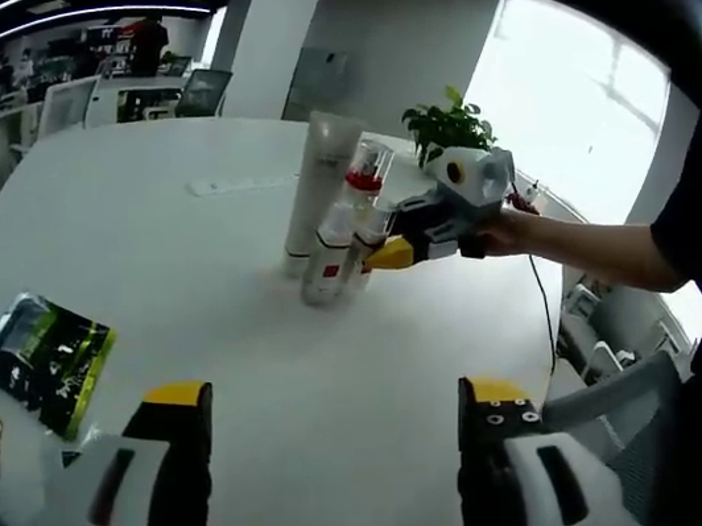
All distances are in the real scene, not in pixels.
Prompt: Work out how far the spot at pixel (312, 405) is from the spot at pixel (478, 367).
Response: 21.2 cm

Prompt: What distance separates the spot at pixel (531, 429) from the camera?
Response: 6.3 cm

Prompt: Please report the distance between the lens and the spot at pixel (312, 405).
Response: 20.9 cm

Prompt: What's nearer the camera in this picture, the spot at pixel (478, 367) or the spot at pixel (433, 132)?
Response: the spot at pixel (478, 367)

Prompt: i need the depth for the spot at pixel (202, 294)
Response: 25.7 cm

Prompt: Tell me the distance from the viewpoint to the spot at pixel (483, 402).
Response: 8.4 cm

Prompt: Camera distance of the spot at pixel (162, 393)?
Response: 8.0 cm

